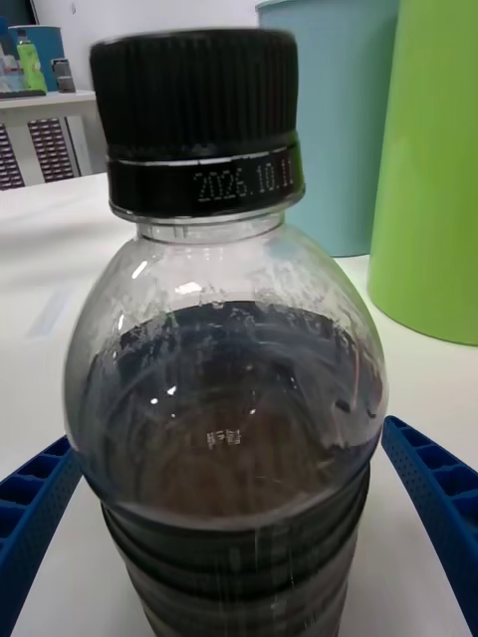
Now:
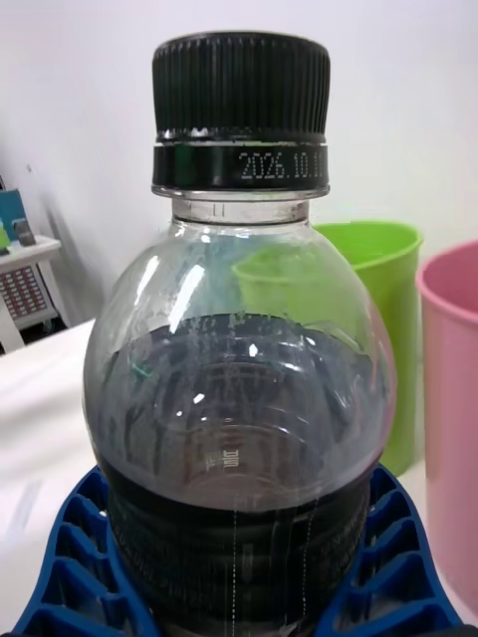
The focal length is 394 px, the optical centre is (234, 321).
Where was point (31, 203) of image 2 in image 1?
[71, 56]
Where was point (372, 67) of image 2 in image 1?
out of view
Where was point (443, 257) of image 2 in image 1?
out of view
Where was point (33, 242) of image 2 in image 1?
[72, 89]
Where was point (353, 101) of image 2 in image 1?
out of view
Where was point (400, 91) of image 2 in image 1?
out of view
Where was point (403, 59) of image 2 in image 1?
out of view
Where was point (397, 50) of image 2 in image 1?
out of view
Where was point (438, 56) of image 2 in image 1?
out of view
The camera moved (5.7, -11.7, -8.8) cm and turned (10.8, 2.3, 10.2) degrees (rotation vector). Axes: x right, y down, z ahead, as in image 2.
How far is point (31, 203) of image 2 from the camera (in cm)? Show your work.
In image 1: (71, 56)
Lens distortion: too large to triangulate
Depth ≈ 226.6 cm
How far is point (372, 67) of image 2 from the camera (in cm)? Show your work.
In image 1: out of view, so can't triangulate
Depth ≈ 44.8 cm
